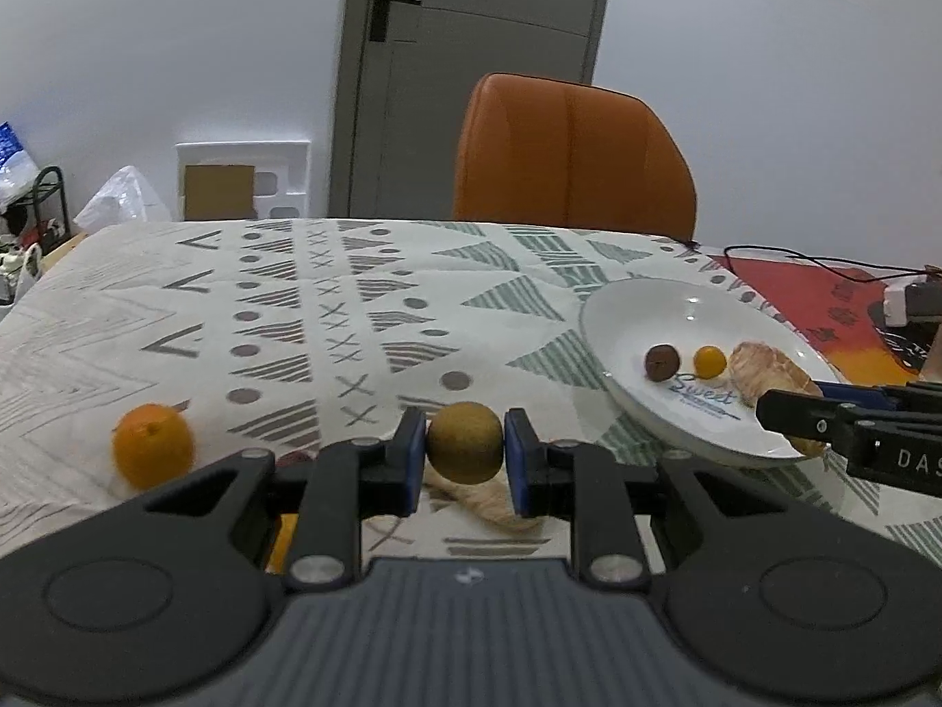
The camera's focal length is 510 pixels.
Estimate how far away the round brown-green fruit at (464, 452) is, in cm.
14.3
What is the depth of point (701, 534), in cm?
6.5
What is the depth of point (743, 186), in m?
1.08
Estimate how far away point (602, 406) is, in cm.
30.6
